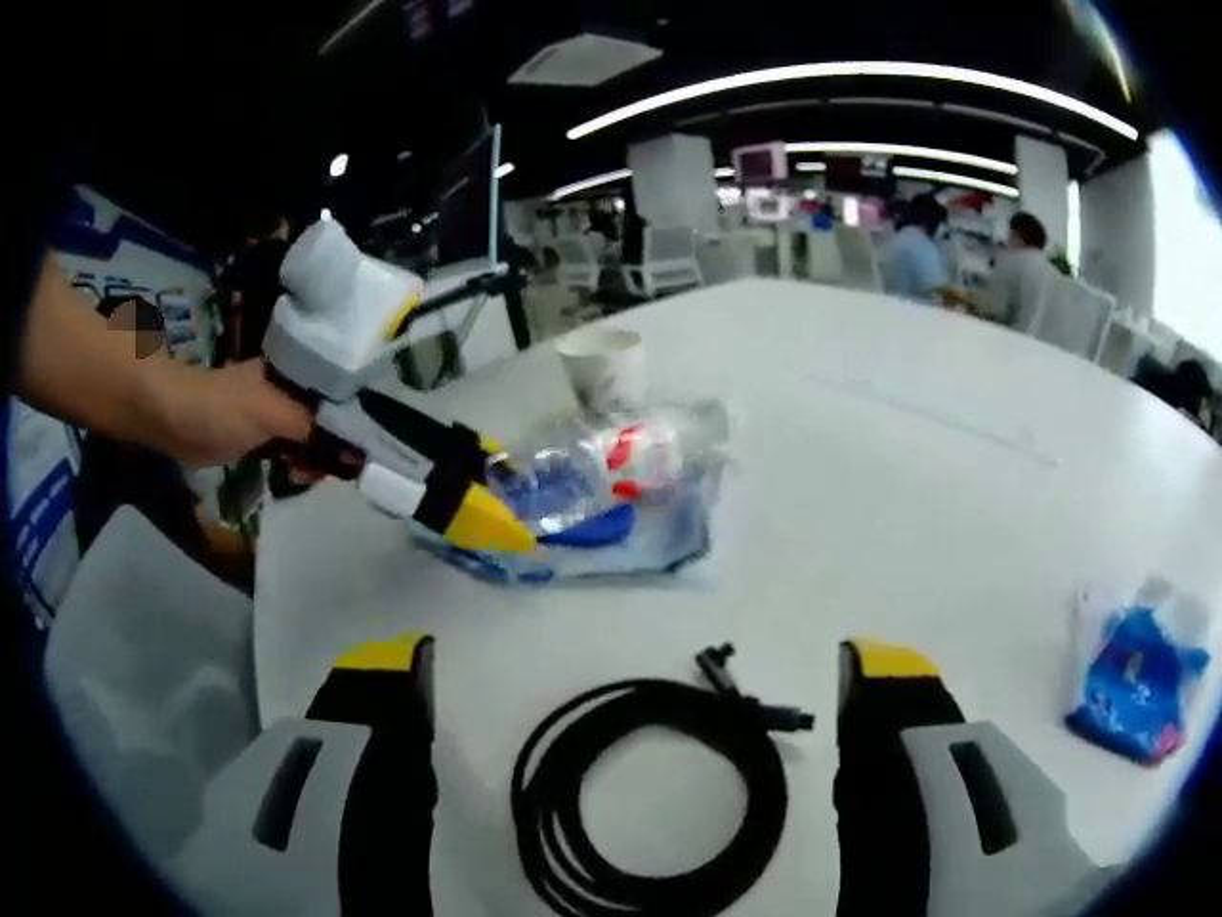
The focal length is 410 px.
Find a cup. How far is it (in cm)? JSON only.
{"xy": [604, 358], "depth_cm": 29.9}
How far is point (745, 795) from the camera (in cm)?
11.2
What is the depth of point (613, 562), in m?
0.223
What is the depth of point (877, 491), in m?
0.242
